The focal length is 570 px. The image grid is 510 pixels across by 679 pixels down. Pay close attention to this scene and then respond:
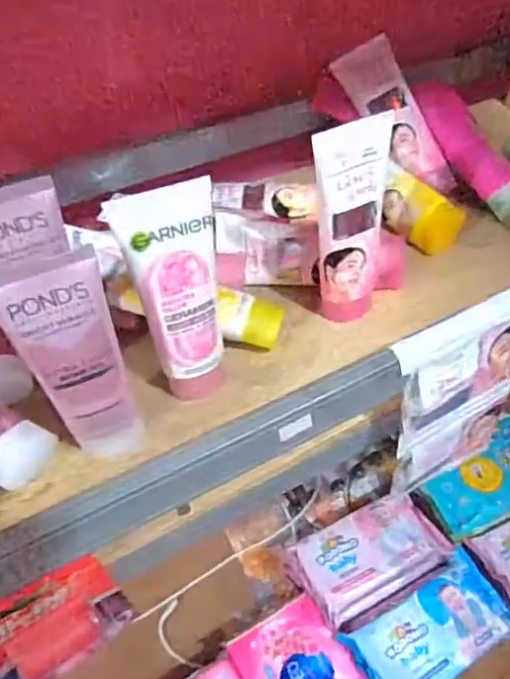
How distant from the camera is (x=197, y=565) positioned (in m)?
0.815

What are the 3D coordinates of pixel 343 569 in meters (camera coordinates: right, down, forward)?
(0.101, 0.265, 0.622)

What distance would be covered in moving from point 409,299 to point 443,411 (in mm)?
123

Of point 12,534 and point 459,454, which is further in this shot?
point 459,454

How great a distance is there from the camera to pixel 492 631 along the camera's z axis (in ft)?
1.856

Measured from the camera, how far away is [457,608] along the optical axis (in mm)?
582

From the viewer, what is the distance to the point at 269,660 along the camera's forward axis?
22.97 inches

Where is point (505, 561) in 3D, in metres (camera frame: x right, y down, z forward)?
(0.290, 0.257, 0.608)

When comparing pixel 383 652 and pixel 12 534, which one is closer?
pixel 12 534

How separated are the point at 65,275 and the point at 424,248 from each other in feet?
1.037

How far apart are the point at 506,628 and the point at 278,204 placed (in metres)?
0.508

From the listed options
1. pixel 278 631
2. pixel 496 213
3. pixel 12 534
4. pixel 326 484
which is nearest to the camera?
pixel 12 534

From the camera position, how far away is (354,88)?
21.81 inches

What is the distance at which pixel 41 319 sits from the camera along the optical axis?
1.033 feet

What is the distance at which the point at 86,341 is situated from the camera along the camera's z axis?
33.2 cm

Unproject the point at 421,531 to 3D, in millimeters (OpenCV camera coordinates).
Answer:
(200, 230, 646)

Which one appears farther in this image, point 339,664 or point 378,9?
point 378,9

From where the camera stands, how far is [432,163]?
0.535 m

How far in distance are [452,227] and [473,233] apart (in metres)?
0.025

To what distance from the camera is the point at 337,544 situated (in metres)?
0.645

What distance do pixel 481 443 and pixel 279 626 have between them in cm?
32.5

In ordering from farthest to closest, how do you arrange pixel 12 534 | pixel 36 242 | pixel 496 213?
pixel 496 213
pixel 36 242
pixel 12 534

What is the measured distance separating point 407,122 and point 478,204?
100 millimetres
